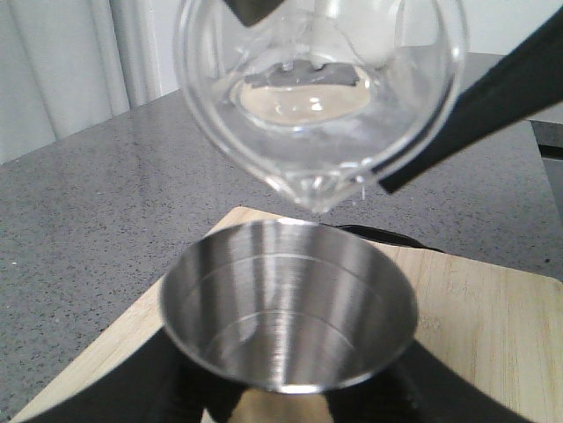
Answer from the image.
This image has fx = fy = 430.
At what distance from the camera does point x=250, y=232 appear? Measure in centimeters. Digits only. 9.9
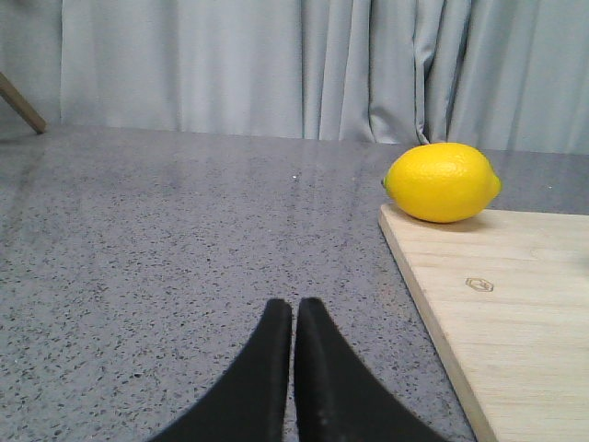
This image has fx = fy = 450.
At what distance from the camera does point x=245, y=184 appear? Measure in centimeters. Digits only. 50.6
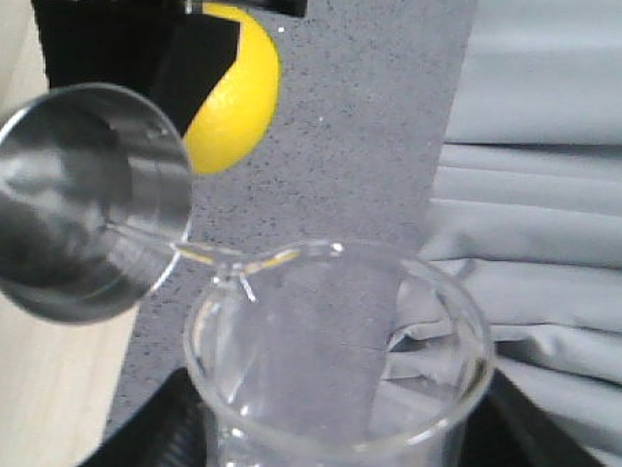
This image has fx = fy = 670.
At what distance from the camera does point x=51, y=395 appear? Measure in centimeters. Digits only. 31.4
